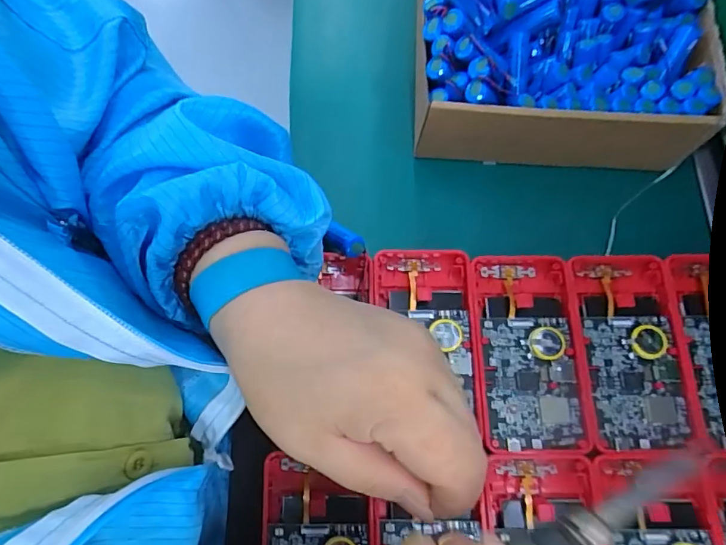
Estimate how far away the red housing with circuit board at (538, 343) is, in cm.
29.4
